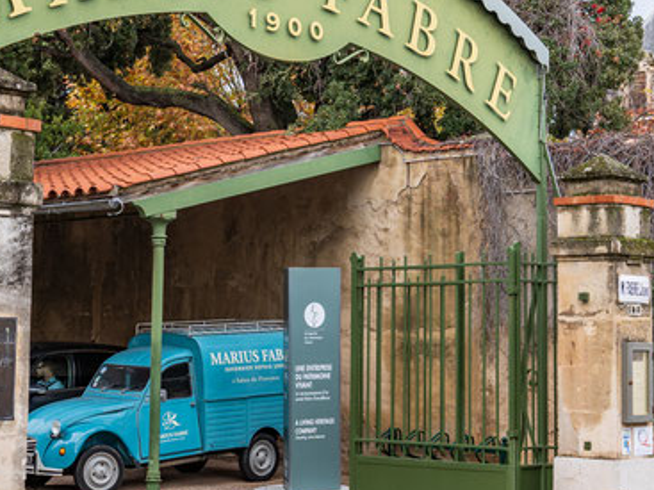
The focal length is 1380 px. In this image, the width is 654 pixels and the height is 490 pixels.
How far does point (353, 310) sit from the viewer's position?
12114 mm

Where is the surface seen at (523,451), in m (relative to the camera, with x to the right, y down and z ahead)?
(1.66, 1.75, 11.78)

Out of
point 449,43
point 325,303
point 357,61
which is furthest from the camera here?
point 357,61

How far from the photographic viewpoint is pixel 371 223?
17.3 meters

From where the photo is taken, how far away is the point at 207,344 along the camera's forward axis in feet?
52.4

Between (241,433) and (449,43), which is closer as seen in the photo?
(449,43)

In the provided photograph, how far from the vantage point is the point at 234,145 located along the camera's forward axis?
16.9 m

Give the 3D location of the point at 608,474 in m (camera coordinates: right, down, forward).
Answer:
(2.24, 1.82, 11.09)

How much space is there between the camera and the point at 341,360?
56.1ft

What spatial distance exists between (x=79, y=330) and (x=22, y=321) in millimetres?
13757

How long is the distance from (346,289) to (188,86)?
12.1m

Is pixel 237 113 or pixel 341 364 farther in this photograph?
pixel 237 113

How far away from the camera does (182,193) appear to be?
1499 centimetres

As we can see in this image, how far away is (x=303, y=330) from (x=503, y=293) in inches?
94.9

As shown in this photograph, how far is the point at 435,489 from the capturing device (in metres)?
12.1

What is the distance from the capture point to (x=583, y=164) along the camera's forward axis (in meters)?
11.5

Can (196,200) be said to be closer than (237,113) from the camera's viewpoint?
Yes

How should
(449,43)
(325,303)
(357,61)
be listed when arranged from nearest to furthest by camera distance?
1. (449,43)
2. (325,303)
3. (357,61)

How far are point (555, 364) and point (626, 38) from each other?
427 inches

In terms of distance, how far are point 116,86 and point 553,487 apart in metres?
11.5

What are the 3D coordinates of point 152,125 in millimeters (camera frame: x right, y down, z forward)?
(-3878, -2652, 30407)

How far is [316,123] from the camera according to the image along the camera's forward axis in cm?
2035

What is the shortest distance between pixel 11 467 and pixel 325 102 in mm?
14284
